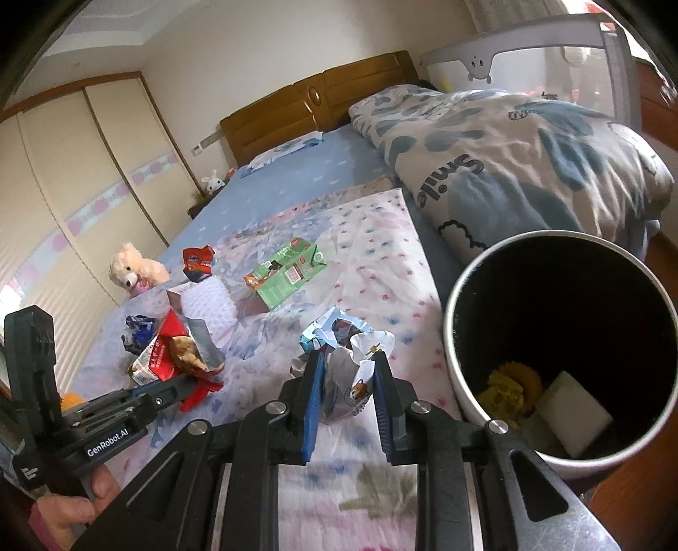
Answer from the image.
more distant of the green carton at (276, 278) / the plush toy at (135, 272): the plush toy
